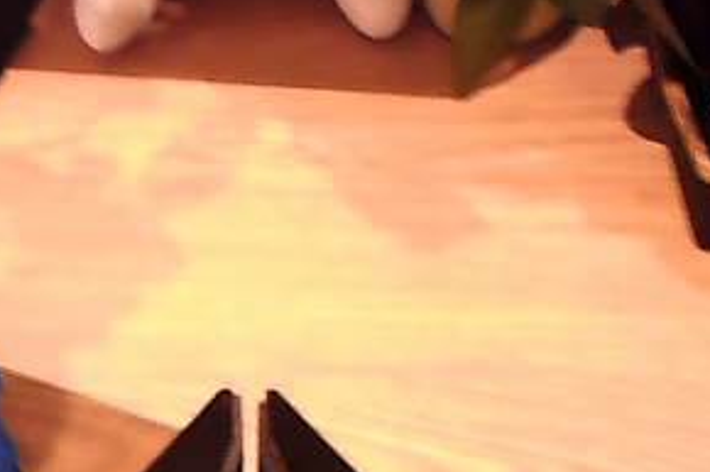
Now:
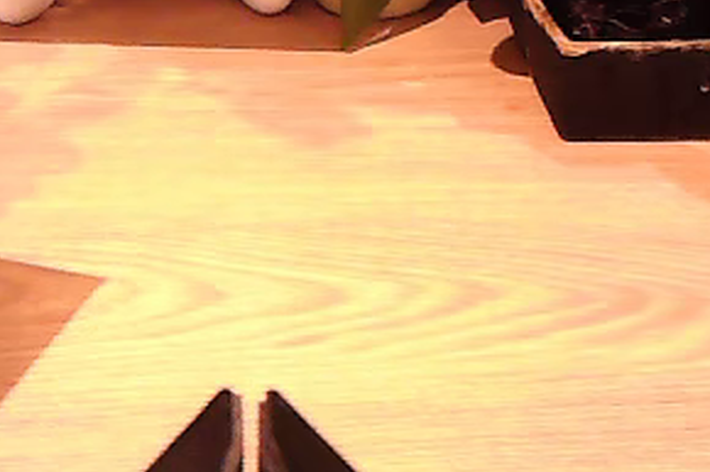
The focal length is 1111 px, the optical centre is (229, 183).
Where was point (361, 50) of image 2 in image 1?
[479, 96]
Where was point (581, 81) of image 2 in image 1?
out of view
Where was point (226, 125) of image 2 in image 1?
[331, 214]
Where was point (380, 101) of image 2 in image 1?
[498, 179]
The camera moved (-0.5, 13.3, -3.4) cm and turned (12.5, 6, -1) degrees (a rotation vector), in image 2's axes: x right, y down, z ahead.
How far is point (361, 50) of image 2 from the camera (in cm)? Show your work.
In image 1: (479, 96)
Lens distortion: small
Corrected for the turn = (479, 96) rotated by (-12.5, -6, 1) degrees = (359, 343)
Disparity in y = 343 − 50 = 293 px
Pixels from centre = 343 − 183 = 160 px
Depth = (focal length × move down − pixels from centre × move ahead) / disparity = (1111 × 13.3 − 160 × (-3.4)) / 293 = (14776.3 − (-544)) / 293 = 15320.3 / 293 = 52.3 cm
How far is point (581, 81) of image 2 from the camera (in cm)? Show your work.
In image 1: out of view, so can't triangulate
Depth ≈ 42.1 cm
